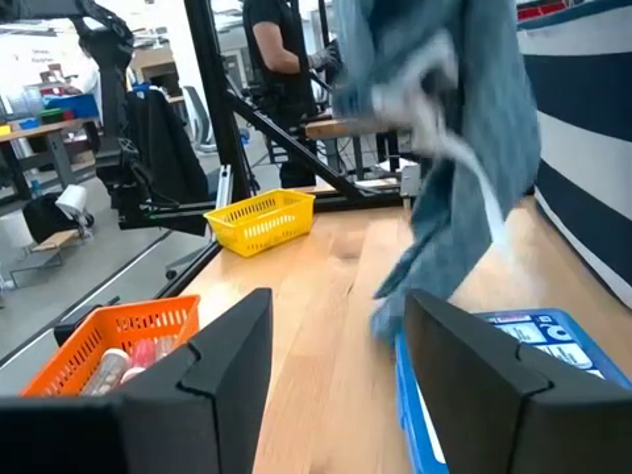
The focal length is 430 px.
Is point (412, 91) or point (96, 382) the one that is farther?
point (96, 382)

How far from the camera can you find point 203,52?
0.71 metres

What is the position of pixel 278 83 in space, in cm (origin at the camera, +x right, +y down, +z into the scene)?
(-16.2, -66.2, 184.0)

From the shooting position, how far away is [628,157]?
332mm

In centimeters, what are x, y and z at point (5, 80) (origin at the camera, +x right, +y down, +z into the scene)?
(-259.6, -130.6, 347.4)

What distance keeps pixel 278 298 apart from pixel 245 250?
0.15 metres

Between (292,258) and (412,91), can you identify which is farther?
(292,258)

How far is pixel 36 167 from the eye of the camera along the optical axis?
136.76 inches

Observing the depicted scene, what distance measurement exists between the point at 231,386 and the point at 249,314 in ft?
0.08

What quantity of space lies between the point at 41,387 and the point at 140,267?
2.69 m

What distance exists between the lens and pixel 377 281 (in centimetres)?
51.3

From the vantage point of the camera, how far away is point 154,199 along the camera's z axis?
2.987ft

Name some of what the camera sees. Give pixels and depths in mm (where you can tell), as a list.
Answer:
- cloth (444, 145)
- box (564, 340): 309 mm

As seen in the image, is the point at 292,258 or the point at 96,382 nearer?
the point at 96,382

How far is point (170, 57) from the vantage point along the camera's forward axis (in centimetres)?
450.2

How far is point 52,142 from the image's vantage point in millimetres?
3404

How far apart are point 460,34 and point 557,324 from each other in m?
0.22

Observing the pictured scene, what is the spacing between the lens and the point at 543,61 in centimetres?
48.2
